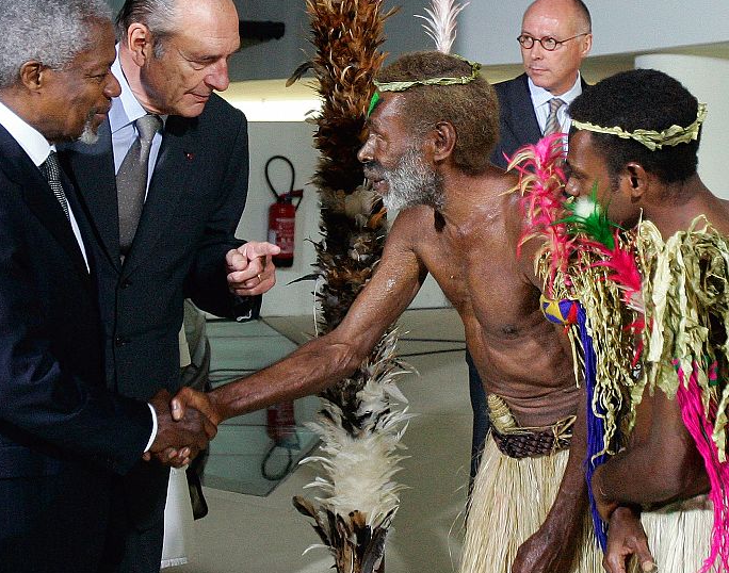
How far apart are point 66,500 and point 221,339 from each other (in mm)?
7178

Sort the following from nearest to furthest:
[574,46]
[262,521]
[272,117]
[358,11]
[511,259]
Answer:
[511,259] < [358,11] < [574,46] < [262,521] < [272,117]

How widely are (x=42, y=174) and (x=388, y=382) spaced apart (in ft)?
4.30

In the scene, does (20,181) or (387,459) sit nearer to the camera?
(20,181)

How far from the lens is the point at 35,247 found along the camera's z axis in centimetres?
181

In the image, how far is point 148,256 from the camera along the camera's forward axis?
2299 millimetres

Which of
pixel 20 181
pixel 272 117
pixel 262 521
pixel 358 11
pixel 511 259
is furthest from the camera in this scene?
pixel 272 117

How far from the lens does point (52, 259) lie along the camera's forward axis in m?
1.85

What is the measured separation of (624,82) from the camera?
69.4 inches

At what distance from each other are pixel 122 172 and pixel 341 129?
2.31 feet

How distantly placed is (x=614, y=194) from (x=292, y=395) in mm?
984

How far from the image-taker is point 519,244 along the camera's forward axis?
1.98m

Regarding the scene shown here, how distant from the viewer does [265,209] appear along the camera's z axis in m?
10.3

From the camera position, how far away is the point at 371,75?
282 centimetres

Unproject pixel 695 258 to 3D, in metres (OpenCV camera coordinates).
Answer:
(0.45, -0.04, 1.56)

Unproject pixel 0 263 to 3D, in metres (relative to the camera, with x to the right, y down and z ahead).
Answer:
(-0.55, -0.03, 1.72)

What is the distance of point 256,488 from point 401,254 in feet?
8.77

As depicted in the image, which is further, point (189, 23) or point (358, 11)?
point (358, 11)

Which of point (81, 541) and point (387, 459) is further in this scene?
point (387, 459)

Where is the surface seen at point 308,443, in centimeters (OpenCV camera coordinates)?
(-28, 79, 571)

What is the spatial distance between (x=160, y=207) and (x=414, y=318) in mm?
8022

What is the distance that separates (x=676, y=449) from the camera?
1.61 metres

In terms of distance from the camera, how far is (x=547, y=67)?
141 inches
